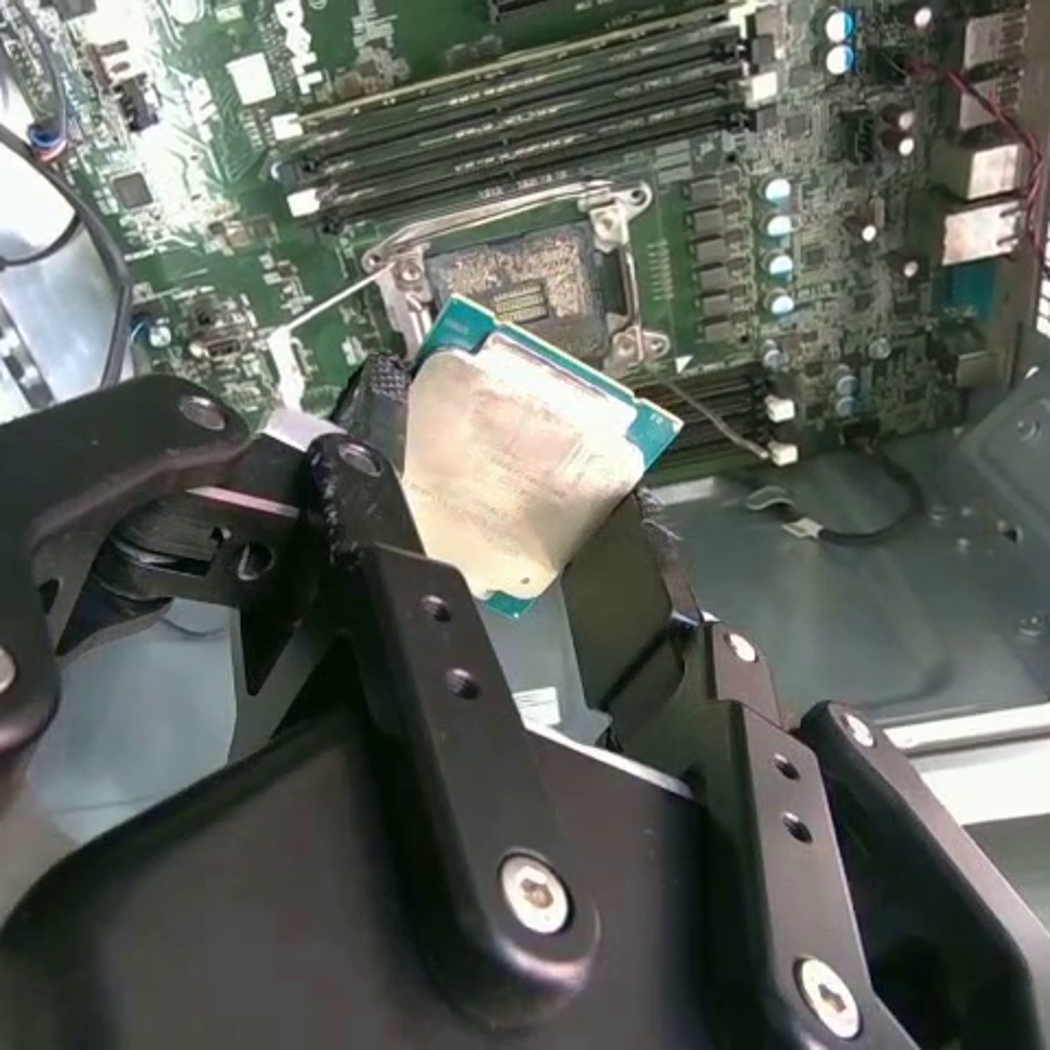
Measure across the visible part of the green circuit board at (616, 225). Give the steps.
Actual size ≈ 27.9 cm
Edge pixels: (114, 225), (913, 225)
Apparent size = 913 - 114 = 799 px
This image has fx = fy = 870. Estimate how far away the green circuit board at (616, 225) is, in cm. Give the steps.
Distance = focal length × actual size / apparent size = 870 × 27.9 / 799 = 30.4 cm
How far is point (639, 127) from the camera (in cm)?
28.3
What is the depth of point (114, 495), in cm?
8.5
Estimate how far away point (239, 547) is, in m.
0.11
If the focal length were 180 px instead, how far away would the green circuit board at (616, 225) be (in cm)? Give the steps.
Distance = focal length × actual size / apparent size = 180 × 27.9 / 799 = 6.3 cm
